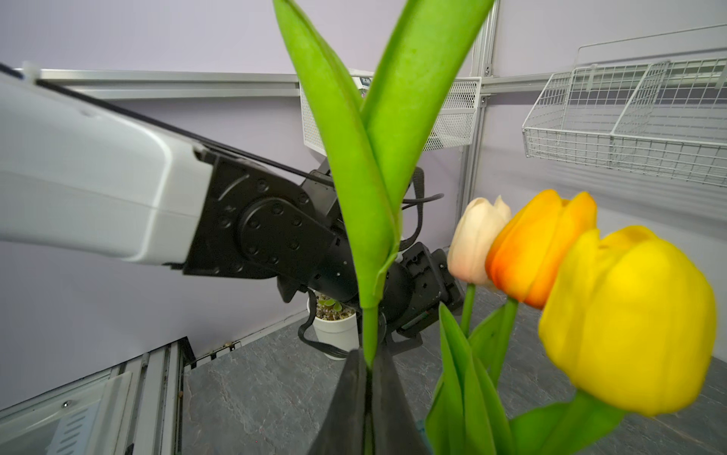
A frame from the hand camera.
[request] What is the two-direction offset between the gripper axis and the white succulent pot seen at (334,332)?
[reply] Left by 4.7 cm, down by 21.2 cm.
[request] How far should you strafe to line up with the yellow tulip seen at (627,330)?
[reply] Right by 6.2 cm.
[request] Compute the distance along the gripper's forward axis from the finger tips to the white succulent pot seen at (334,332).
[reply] Approx. 20.1 cm.
